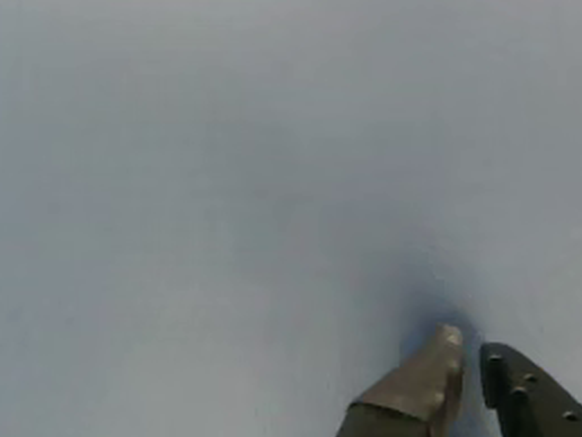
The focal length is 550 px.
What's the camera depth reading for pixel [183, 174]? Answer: It's roughly 14.2cm from the lens.
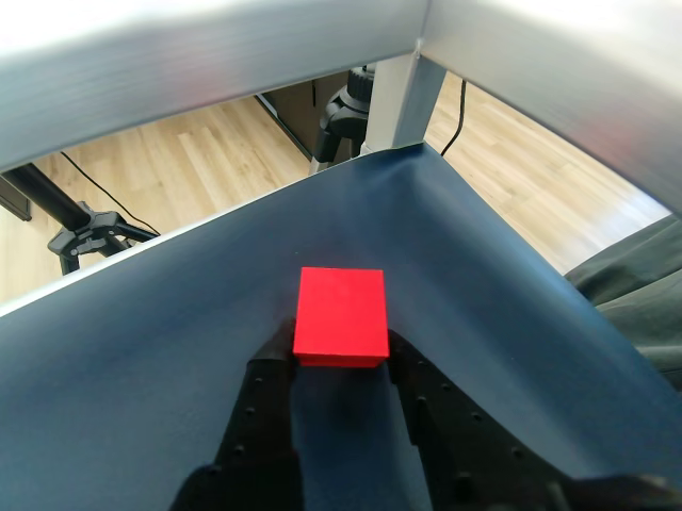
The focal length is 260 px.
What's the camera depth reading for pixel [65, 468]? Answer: It's roughly 10.1cm from the lens.
